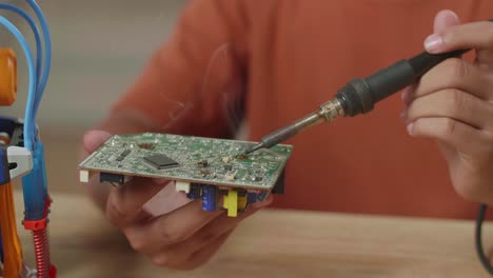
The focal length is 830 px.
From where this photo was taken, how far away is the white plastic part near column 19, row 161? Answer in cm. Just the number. 51.0
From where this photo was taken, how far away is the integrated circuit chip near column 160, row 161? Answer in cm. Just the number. 53.5
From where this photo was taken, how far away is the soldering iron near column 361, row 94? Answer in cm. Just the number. 57.3
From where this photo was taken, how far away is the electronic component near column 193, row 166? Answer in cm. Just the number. 53.7
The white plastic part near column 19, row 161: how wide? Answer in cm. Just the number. 1.8
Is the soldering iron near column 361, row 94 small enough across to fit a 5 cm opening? yes
